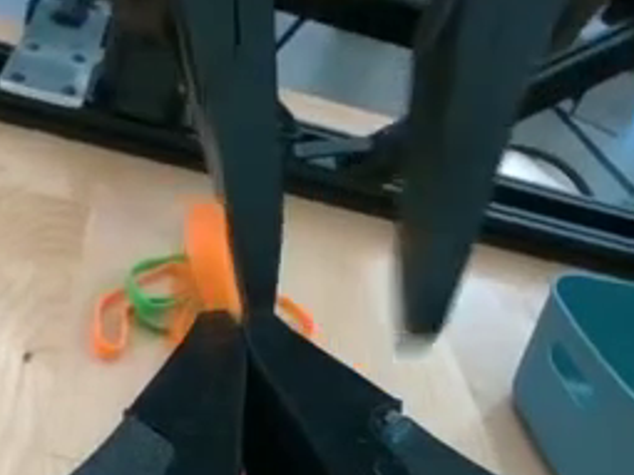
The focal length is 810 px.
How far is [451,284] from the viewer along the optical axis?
12.3cm

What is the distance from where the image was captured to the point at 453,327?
1.421ft

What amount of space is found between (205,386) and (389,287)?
0.37m

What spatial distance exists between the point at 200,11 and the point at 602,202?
52.8 cm

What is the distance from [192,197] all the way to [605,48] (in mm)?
244

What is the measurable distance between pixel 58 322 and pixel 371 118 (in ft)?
1.21

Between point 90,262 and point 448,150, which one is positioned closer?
point 448,150

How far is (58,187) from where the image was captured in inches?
15.91

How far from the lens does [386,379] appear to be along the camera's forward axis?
375 mm

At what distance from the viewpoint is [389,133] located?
1.621 feet

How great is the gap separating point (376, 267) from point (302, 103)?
202 millimetres

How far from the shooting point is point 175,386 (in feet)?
0.26

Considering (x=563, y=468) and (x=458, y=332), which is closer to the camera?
(x=563, y=468)

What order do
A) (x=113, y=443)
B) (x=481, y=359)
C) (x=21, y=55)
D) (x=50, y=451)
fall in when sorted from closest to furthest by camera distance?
(x=113, y=443) → (x=50, y=451) → (x=481, y=359) → (x=21, y=55)

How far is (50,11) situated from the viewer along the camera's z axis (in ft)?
1.71

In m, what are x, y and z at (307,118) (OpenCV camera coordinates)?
(-0.009, -0.087, 0.594)

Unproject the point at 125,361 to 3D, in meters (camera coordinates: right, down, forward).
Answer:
(-0.077, 0.050, 0.316)

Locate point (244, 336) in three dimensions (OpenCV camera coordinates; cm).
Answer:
(-0.9, 1.2, 9.5)

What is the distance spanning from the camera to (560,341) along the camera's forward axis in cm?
35.9

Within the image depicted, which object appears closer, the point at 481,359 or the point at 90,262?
the point at 90,262

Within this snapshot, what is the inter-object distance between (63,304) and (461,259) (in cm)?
24.5

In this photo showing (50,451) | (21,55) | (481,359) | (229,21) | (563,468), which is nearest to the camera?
(229,21)

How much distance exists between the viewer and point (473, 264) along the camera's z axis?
499mm
